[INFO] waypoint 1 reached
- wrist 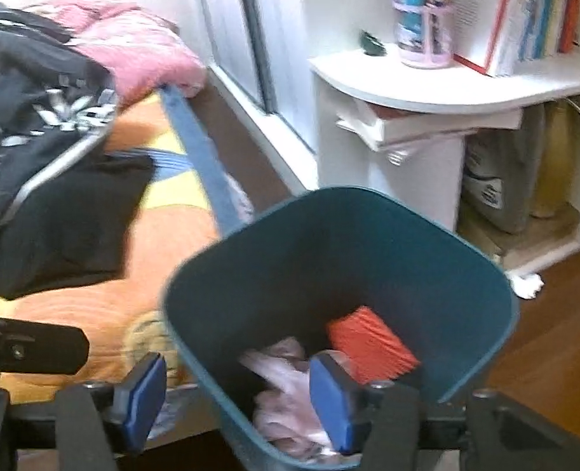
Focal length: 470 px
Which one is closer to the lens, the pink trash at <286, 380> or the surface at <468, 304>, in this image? the surface at <468, 304>
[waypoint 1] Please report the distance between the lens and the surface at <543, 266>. around 87.6 cm
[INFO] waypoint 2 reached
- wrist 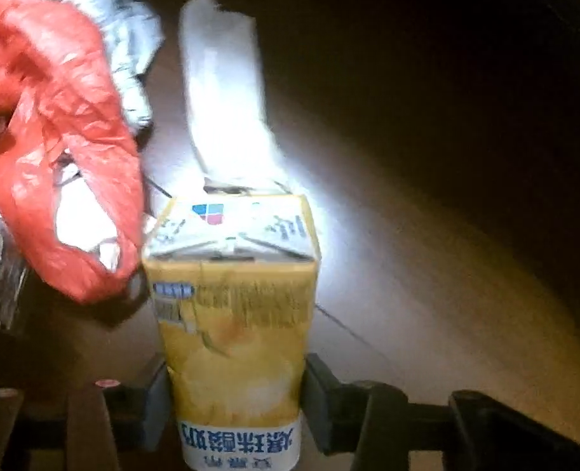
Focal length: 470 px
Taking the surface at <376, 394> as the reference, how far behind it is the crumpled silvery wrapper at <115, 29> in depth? around 15.6 cm
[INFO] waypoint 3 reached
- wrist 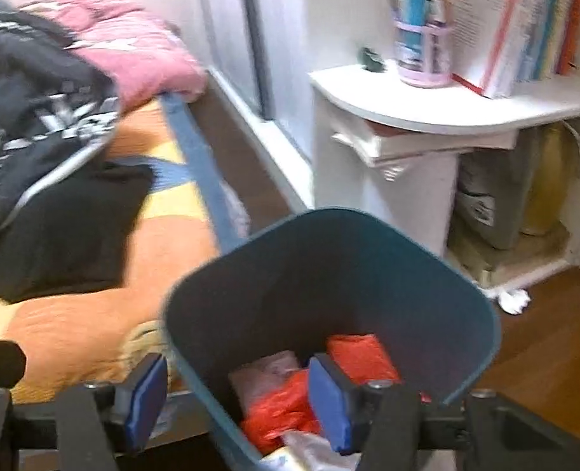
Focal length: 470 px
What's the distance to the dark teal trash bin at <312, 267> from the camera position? around 47.2 cm
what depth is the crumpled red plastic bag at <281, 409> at around 41.1 cm
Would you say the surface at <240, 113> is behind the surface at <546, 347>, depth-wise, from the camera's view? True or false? true
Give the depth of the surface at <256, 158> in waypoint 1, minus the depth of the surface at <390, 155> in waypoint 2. 103.1 cm
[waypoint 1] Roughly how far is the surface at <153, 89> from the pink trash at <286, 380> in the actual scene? around 55.4 cm
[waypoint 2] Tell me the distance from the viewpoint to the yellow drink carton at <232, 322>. around 10.2 cm
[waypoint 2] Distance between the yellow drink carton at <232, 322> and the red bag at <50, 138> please around 17.5 cm
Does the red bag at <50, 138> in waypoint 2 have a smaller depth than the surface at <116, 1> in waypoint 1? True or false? true
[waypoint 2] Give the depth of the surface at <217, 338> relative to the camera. around 10.4 cm
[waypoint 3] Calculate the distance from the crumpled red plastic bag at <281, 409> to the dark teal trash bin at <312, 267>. around 14.6 cm
